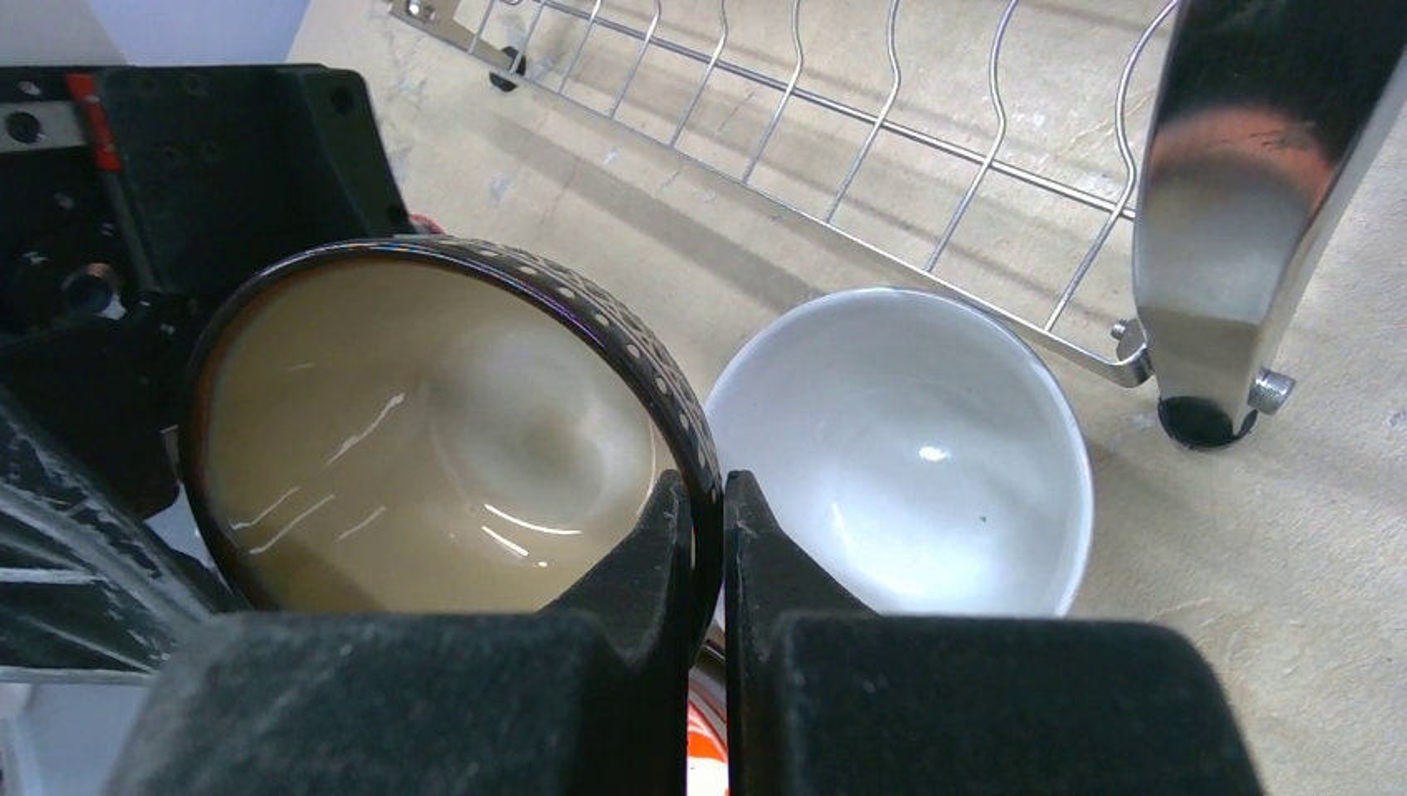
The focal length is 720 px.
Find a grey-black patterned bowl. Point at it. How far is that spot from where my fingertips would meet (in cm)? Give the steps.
Where the fingertips would meet: pixel (709, 483), depth ≈ 15.0 cm
Grey-black patterned bowl: pixel (442, 407), depth ≈ 15.3 cm
Forward = object depth − fingertip depth = 15.3 − 15.0 = 0.3 cm
Right of the fingertips ≈ -5.7 cm
Down from the fingertips ≈ -1.6 cm
Distance = √(forward² + right² + down²) = √(0.3² + (-5.7)² + (-1.6)²) = 5.9 cm
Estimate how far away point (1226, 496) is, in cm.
19.7
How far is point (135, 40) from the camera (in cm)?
54.9
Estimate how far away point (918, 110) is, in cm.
26.4
